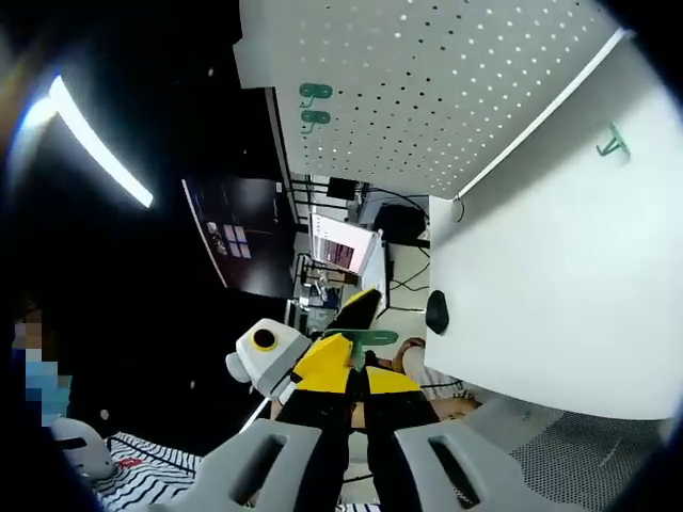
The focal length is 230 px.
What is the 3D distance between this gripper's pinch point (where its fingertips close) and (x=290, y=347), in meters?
0.125

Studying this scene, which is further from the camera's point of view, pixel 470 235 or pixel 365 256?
pixel 365 256

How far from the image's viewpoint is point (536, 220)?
23.1 cm

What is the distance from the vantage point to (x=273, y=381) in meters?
0.186

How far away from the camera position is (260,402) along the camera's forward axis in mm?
4783

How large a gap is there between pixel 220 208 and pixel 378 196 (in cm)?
222.2

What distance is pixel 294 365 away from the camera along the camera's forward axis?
0.207 metres

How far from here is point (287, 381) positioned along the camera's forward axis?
0.624ft

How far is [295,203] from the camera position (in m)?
5.793

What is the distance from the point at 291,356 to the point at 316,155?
1.119 ft

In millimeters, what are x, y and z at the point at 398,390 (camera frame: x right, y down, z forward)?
(18, 52, 79)

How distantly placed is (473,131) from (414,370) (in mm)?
830

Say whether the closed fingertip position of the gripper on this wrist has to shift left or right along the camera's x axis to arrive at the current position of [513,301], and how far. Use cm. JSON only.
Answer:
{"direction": "right", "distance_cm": 21.9}

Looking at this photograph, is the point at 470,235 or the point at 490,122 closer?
the point at 490,122

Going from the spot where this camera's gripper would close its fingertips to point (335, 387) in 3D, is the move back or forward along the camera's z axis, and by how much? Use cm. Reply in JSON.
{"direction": "back", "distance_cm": 4.6}

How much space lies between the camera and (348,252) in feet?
2.895

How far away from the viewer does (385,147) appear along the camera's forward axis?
0.344 meters

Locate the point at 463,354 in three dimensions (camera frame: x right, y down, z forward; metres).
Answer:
(0.205, 0.175, 0.364)

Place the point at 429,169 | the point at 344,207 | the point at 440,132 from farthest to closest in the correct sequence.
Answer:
the point at 344,207, the point at 429,169, the point at 440,132

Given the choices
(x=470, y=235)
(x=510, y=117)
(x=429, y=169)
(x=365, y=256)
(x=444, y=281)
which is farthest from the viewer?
(x=365, y=256)

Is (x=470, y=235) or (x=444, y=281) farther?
(x=444, y=281)

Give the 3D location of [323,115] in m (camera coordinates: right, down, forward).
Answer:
(-0.046, -0.218, 0.283)

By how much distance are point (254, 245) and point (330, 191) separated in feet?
7.971

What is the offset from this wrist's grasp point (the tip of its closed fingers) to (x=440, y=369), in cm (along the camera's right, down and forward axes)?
(17.8, 18.4, 30.6)

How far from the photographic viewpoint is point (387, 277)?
655mm

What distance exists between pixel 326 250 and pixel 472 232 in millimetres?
624

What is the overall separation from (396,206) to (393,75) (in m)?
2.529
